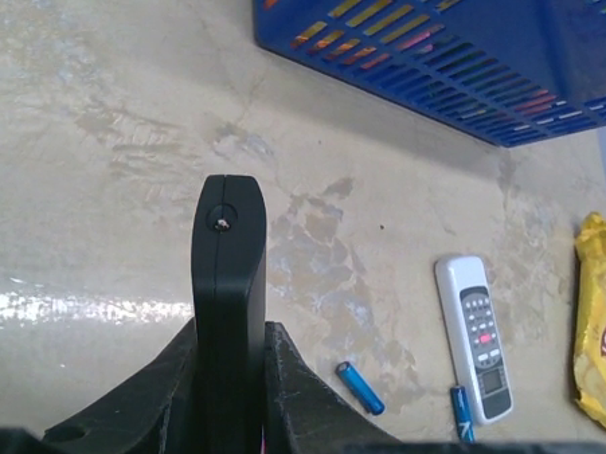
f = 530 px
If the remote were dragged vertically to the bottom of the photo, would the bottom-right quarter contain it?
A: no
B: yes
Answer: B: yes
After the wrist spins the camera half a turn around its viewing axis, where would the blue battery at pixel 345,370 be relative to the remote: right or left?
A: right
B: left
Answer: A: right
